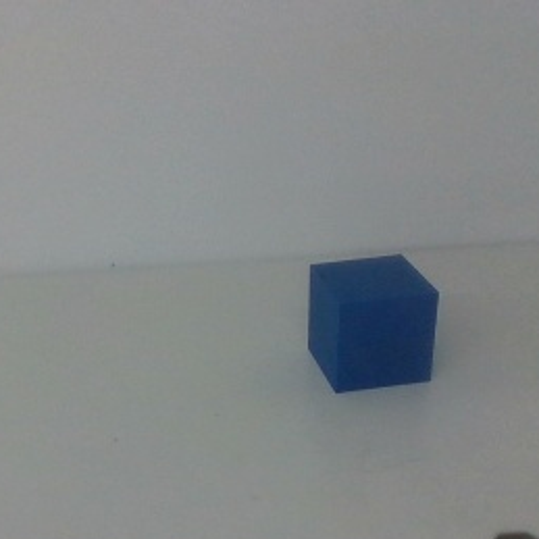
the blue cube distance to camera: 0.464 meters
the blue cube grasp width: 0.065 meters
